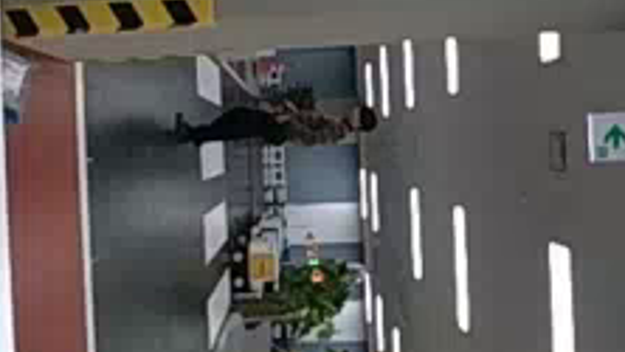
How far does the camera sit from the surface at <553, 204>?
Options: 422 cm | 251 cm
-> 422 cm
what is distance of the surface at <18, 302> to the camera
Options: 775 cm | 420 cm | 228 cm
-> 228 cm
For the surface at <553, 237> and the surface at <80, 150>, whose distance to the camera is larger?
Options: the surface at <553, 237> | the surface at <80, 150>
-> the surface at <553, 237>
What's the depth of the surface at <35, 111> in this frame?
Options: 128 cm | 246 cm
-> 246 cm
From the camera, how far is the surface at <463, 88>?
Options: 624 cm | 1128 cm
-> 624 cm
For this image, determine the depth of the surface at <1, 339>.
Options: 157 cm | 52 cm | 90 cm | 30 cm
-> 52 cm
